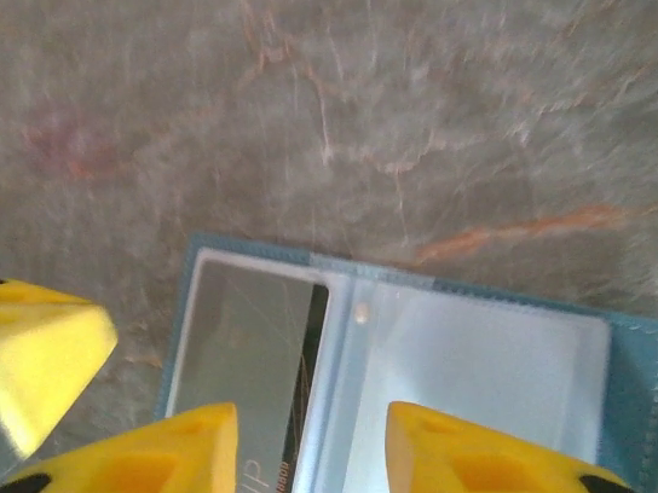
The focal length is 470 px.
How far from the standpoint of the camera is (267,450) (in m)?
0.161

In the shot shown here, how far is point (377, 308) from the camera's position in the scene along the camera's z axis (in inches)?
5.80

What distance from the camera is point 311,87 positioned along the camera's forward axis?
0.173m

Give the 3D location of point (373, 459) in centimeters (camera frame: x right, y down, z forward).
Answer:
(1.3, 6.3, 13.9)

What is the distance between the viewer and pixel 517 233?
13.2cm

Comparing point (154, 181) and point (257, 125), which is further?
point (154, 181)

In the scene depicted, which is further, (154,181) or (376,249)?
(154,181)

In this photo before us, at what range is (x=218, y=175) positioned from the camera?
0.190 meters

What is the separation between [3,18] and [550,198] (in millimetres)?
354

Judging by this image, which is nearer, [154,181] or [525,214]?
[525,214]

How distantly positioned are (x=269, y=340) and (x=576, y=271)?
0.099 metres

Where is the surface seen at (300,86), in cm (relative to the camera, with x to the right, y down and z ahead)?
(-1.1, -6.0, 17.5)

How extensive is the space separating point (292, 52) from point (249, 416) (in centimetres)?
13.6

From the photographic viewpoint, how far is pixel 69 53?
10.11 inches

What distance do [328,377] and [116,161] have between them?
0.491ft

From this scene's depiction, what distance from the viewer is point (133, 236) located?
210 mm

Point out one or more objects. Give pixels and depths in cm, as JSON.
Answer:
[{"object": "card holder", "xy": [646, 373], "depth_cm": 11.4}]

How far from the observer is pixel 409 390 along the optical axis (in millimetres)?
139
